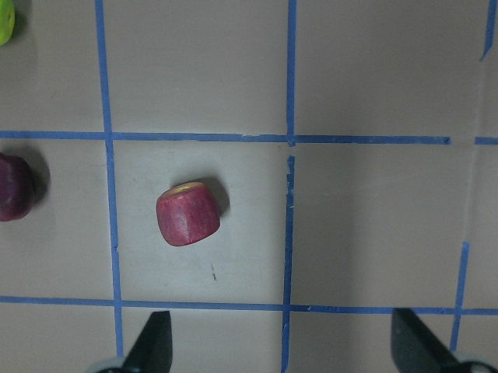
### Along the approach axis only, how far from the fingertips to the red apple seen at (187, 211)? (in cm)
27.6 cm

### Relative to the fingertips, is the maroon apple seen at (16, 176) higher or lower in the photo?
higher

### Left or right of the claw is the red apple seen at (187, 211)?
left

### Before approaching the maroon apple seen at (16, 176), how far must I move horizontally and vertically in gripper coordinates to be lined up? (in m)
0.306 m to the left; 0.038 m up

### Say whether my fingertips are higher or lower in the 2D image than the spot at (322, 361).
higher

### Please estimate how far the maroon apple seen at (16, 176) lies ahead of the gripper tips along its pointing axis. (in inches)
11.5 in

